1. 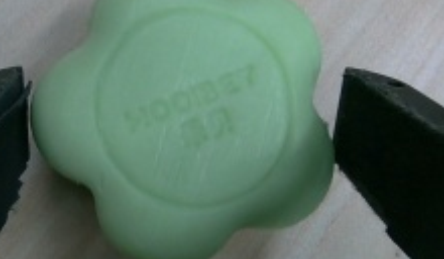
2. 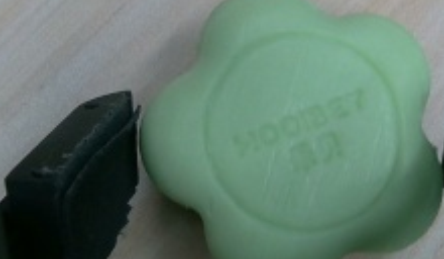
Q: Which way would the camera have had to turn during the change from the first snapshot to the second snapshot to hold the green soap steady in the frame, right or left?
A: right
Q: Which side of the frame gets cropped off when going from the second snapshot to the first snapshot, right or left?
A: left
